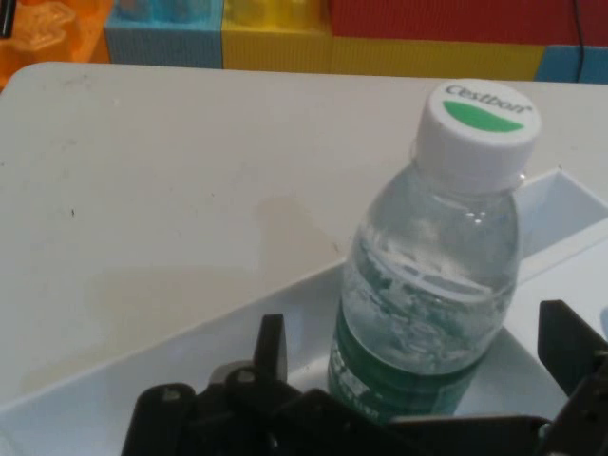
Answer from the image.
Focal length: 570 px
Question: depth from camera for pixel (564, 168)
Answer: 456 mm

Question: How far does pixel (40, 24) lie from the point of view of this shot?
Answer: 668 mm

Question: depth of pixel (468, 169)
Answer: 158 mm

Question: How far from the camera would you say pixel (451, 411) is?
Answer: 243 mm

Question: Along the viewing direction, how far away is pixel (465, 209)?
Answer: 173 mm

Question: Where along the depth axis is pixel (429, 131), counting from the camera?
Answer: 161 mm

